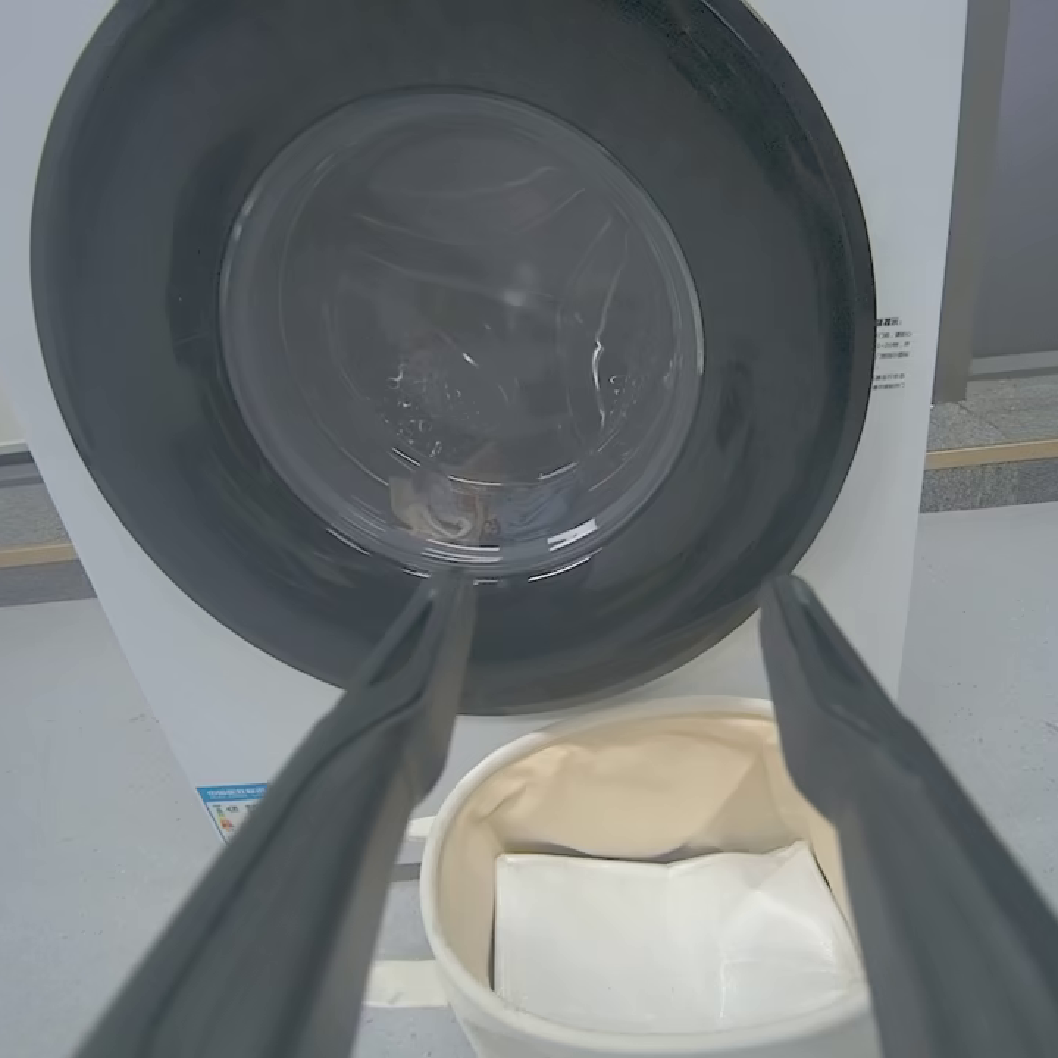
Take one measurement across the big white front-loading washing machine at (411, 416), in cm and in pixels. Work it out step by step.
True span ≈ 58.9 cm
Edge pixels: (19, 416), (926, 416)
Span in pixels = 926 - 19 = 907 px
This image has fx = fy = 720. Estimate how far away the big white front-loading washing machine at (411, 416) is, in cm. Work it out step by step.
Depth = focal length * true span / span in pixels = 720 * 58.9 / 907 = 46.8 cm
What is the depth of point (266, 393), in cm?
47.7
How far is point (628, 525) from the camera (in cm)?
50.3
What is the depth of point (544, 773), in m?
0.547
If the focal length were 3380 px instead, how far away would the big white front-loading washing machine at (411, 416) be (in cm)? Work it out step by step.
Depth = focal length * true span / span in pixels = 3380 * 58.9 / 907 = 219.5 cm
